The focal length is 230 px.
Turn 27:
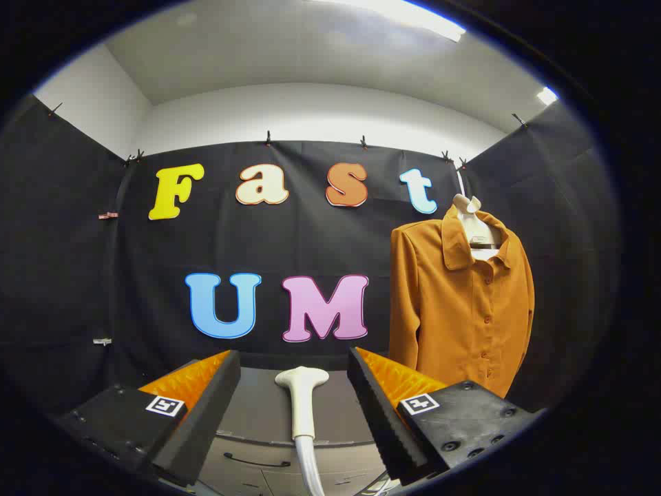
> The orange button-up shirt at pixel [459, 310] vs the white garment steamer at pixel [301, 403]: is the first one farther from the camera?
Yep
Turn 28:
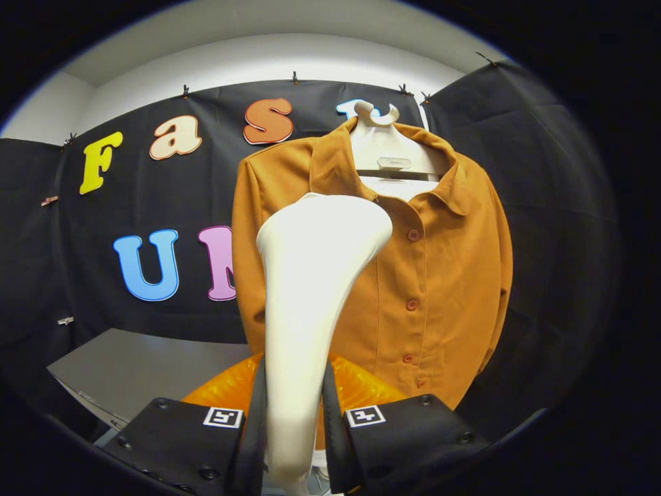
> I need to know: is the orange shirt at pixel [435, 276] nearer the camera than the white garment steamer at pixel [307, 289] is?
Nope
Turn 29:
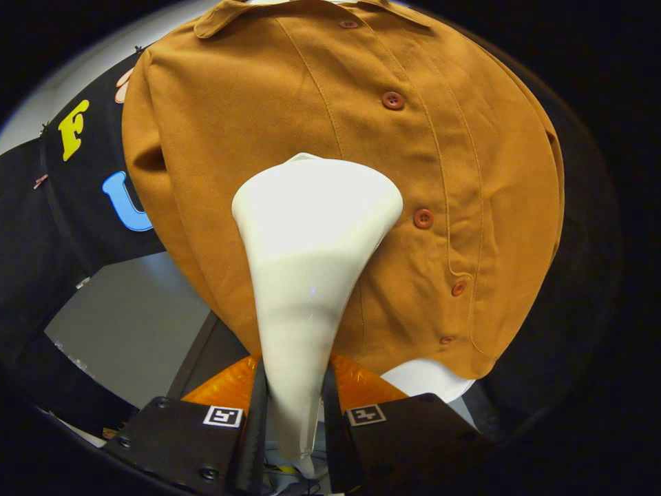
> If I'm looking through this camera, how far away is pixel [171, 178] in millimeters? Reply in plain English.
It's 136 mm away.
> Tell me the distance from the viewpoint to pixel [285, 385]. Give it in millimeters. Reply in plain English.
96 mm.
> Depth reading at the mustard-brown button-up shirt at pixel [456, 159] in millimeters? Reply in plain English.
I'd estimate 136 mm.
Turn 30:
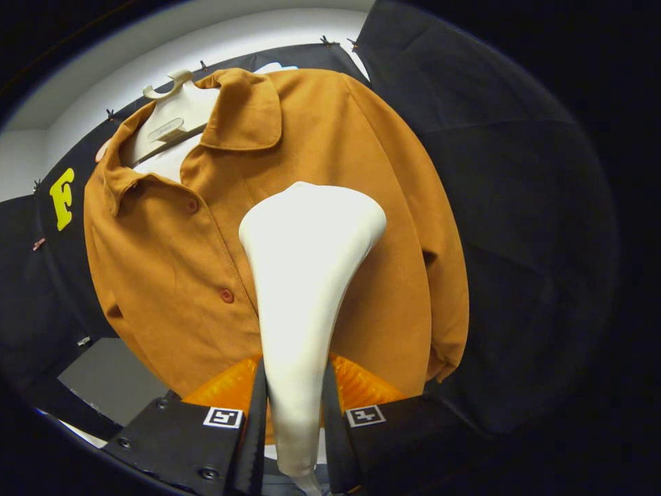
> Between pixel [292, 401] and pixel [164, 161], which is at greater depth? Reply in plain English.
Probably pixel [164, 161].
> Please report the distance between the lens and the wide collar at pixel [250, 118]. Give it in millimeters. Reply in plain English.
Approximately 149 mm.
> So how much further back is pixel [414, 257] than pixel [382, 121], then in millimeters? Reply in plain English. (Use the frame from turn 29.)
44 mm, approximately.
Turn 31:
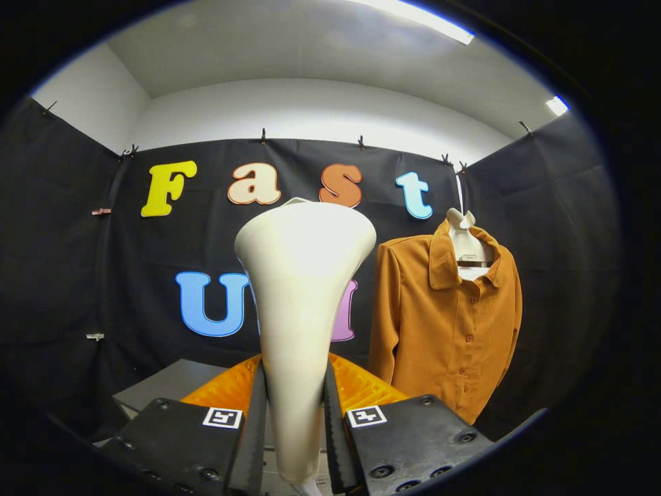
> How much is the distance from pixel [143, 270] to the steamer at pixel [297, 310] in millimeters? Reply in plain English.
Around 1056 mm, point to point.
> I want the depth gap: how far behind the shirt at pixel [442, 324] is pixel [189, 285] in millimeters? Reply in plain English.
It's 412 mm deeper.
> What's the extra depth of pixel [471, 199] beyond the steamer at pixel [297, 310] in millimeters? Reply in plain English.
Roughly 1029 mm.
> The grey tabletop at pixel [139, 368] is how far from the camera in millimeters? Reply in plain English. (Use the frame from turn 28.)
The grey tabletop at pixel [139, 368] sits about 267 mm away.
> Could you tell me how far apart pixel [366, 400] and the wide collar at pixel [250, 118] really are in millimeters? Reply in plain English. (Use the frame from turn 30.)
roughly 230 mm
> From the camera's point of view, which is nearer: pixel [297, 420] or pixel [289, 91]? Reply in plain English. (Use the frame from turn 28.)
Pixel [297, 420] is nearer.
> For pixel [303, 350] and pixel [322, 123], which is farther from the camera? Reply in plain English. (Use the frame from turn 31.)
Pixel [322, 123] is deeper.
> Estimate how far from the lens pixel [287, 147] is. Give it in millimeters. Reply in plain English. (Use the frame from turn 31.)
The depth is 1021 mm.
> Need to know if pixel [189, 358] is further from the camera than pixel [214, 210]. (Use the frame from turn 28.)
Nope
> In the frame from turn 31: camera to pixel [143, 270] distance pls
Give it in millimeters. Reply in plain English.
Roughly 764 mm from the viewpoint.
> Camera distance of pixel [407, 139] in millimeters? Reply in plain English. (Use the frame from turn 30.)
182 mm, roughly.
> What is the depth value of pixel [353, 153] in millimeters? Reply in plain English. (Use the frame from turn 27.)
Approximately 1115 mm.
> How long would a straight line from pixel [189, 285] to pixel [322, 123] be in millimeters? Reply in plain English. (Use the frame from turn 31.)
Around 1207 mm.
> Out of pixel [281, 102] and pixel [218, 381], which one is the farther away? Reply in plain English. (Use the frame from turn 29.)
Pixel [281, 102] is farther.
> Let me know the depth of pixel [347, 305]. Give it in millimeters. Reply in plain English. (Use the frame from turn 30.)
Its depth is about 199 mm.
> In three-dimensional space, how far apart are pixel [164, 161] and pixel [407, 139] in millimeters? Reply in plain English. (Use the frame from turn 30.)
Looks like 242 mm.
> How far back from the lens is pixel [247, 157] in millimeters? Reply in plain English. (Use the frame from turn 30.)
Around 168 mm.
